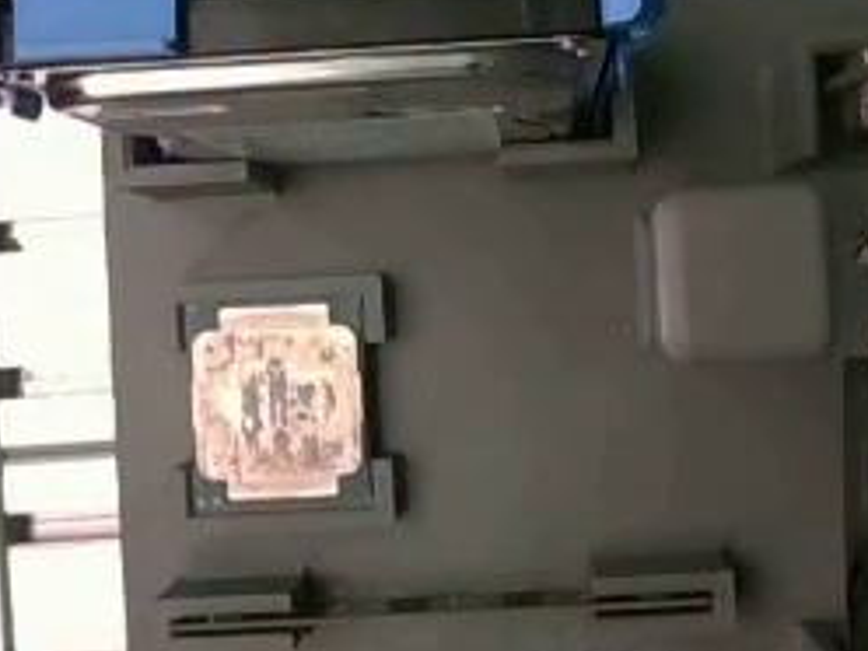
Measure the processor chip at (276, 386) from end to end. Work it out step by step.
Actual size ≈ 4.9 cm
Opposite edges: (272, 306), (282, 498)
Size in pixels = √((282 - 272)² + (498 - 306)²) = 192 px
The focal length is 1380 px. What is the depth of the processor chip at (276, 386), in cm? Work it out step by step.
Depth = focal length · actual size / size in pixels = 1380 · 4.9 / 192 = 35.2 cm
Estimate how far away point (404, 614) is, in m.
0.357
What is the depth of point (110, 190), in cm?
36.9
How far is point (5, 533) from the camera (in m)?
0.378
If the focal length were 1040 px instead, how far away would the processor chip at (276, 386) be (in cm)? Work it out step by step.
Depth = focal length · actual size / size in pixels = 1040 · 4.9 / 192 = 26.5 cm
